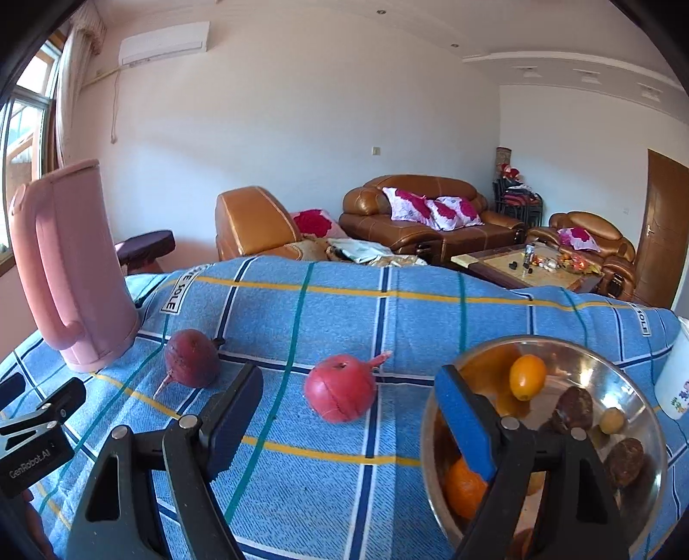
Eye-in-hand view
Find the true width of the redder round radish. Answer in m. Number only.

0.049

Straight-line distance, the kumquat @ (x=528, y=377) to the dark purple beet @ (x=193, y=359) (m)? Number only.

0.279

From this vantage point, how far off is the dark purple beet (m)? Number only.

0.185

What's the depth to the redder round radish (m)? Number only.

0.163

